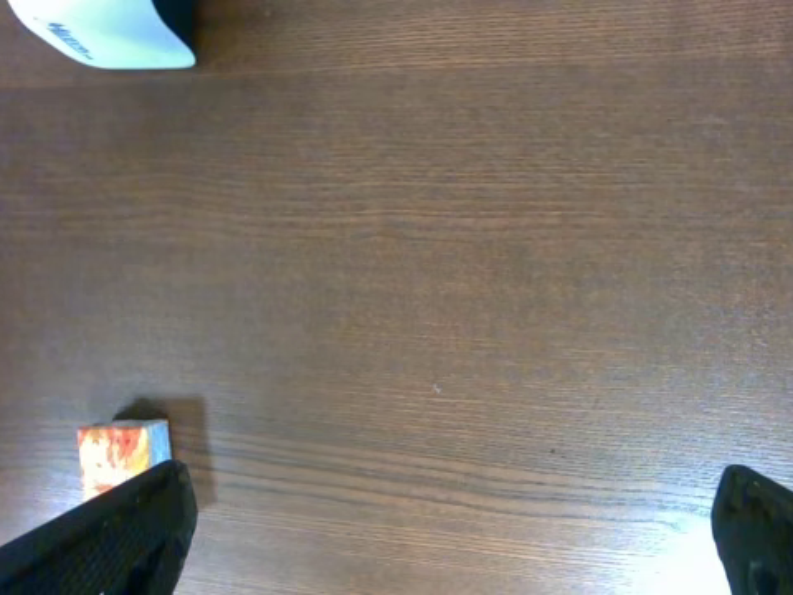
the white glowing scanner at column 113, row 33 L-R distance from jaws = Left: 20 centimeters
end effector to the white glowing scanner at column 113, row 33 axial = 27 centimeters
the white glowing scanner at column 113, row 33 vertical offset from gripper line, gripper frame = Up: 8 centimeters
